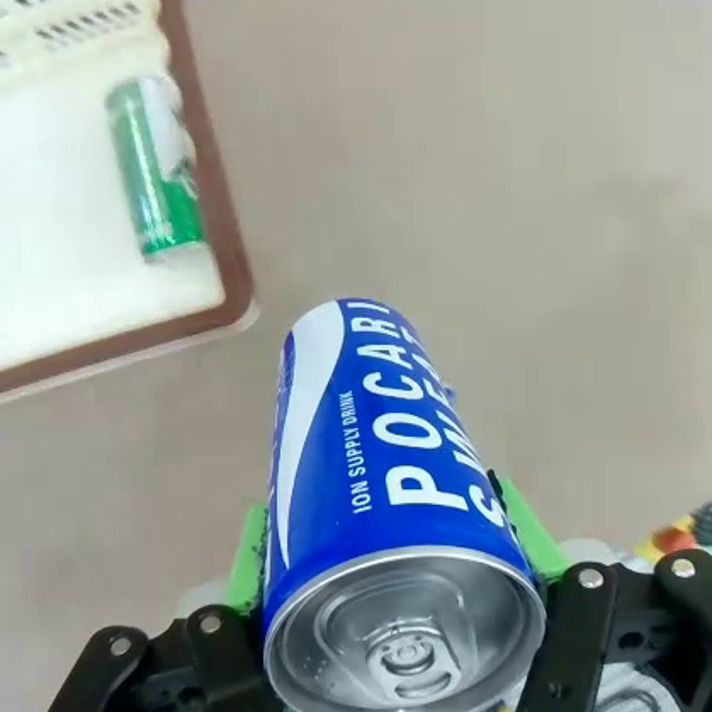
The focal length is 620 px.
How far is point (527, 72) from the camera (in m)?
0.504
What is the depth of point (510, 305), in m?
0.518
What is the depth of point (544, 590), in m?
0.103
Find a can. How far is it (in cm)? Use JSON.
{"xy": [403, 612], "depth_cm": 10.4}
